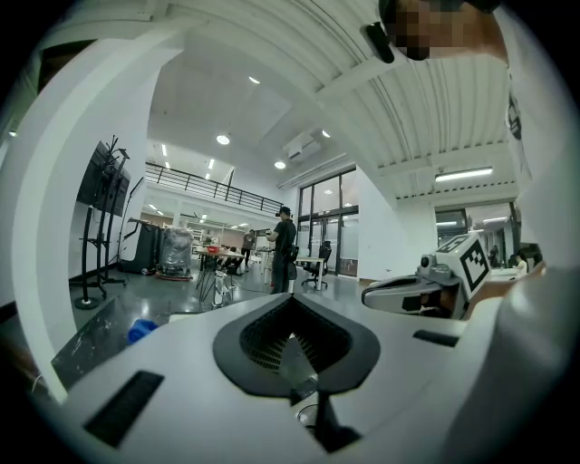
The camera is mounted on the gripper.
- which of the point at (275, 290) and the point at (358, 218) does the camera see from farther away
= point at (358, 218)
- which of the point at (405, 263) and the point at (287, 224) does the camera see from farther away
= point at (405, 263)
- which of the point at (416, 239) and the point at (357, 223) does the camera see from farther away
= point at (357, 223)
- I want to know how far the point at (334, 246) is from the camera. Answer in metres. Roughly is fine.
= 5.0
